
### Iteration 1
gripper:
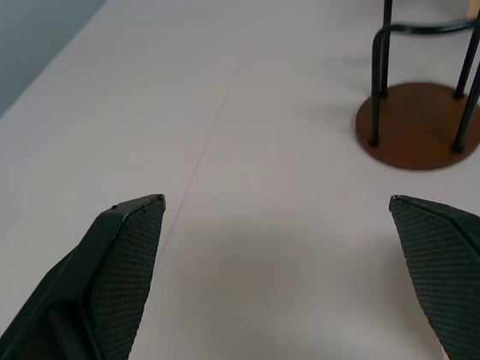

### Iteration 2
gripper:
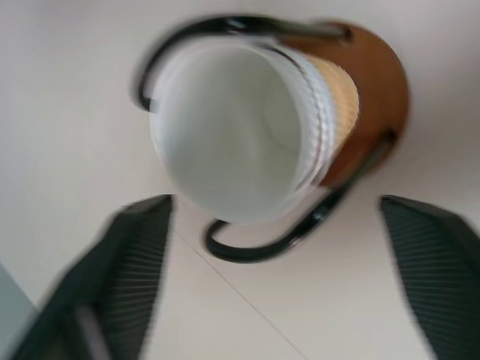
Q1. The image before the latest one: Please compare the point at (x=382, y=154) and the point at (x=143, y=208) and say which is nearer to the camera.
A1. Of the two, the point at (x=382, y=154) and the point at (x=143, y=208), the one nearest the camera is the point at (x=143, y=208).

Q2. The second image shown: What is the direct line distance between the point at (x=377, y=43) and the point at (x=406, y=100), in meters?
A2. The point at (x=377, y=43) and the point at (x=406, y=100) are 0.04m apart.

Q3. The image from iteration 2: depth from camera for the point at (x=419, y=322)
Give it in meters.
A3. Looking through the camera, the point at (x=419, y=322) is about 0.08m away.

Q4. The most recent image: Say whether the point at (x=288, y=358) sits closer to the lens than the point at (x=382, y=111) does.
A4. No

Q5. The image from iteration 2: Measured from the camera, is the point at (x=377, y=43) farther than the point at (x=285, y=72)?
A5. Yes

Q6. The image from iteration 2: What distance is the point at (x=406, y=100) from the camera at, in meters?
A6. The camera sees the point at (x=406, y=100) at a depth of 0.20m.

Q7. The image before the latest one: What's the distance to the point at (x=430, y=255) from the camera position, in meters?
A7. The camera sees the point at (x=430, y=255) at a depth of 0.08m.

